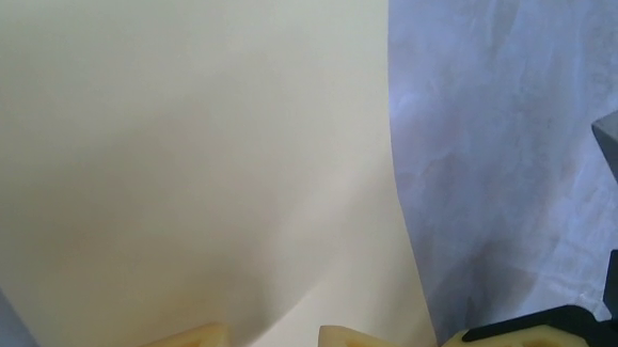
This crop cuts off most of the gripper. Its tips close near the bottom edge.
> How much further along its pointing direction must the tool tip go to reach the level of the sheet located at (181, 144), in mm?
9 mm.
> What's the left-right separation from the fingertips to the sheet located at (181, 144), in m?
Left: 0.018 m.
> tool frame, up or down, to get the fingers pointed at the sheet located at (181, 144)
Up.
